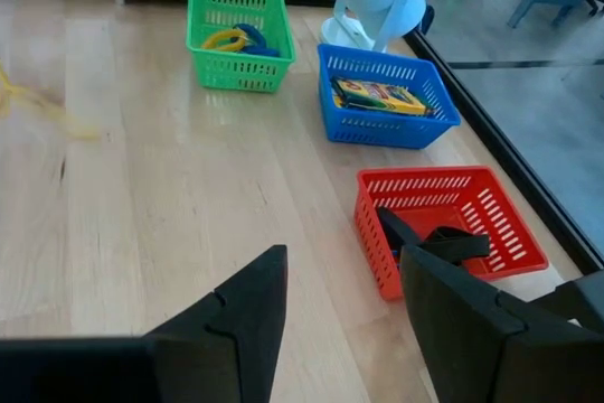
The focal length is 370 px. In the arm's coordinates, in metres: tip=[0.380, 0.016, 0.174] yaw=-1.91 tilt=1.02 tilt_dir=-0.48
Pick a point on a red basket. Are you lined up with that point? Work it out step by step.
Red basket: at (452, 196)
Going straight down, the gripper lands at: (270, 381)
Offset right in the picture: about 0.179 m
Offset up in the picture: about 0.185 m
Picture right, in the arm's axes = (cos(yaw), sin(yaw)) = (cos(-1.91), sin(-1.91)) = (-0.333, -0.943)
Picture up, in the arm's axes = (-sin(yaw), cos(yaw)) = (0.943, -0.333)
Move = offset right * picture right + offset up * picture up = 0.179 * (-0.333, -0.943) + 0.185 * (0.943, -0.333) = (0.115, -0.230) m
New position = tip + move = (0.380, 0.016) + (0.115, -0.230) = (0.495, -0.214) m
Length of the move = sqrt(0.115^2 + (-0.230)^2) = 0.257 m
Lined up (within 0.02 m)? 0.257 >= 0.02, so no
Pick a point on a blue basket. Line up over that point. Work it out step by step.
Blue basket: at (375, 128)
Going straight down, the gripper lands at: (270, 381)
Offset right in the picture: about 0.091 m
Offset up in the picture: about 0.250 m
Picture right, in the arm's axes = (cos(yaw), sin(yaw)) = (cos(-1.91), sin(-1.91)) = (-0.333, -0.943)
Picture up, in the arm's axes = (-sin(yaw), cos(yaw)) = (0.943, -0.333)
Move = offset right * picture right + offset up * picture up = 0.091 * (-0.333, -0.943) + 0.250 * (0.943, -0.333) = (0.205, -0.169) m
New position = tip + move = (0.380, 0.016) + (0.205, -0.169) = (0.585, -0.153) m
Length of the move = sqrt(0.205^2 + (-0.169)^2) = 0.266 m
Lined up to begin with (within 0.02 m)? 0.266 >= 0.02, so no
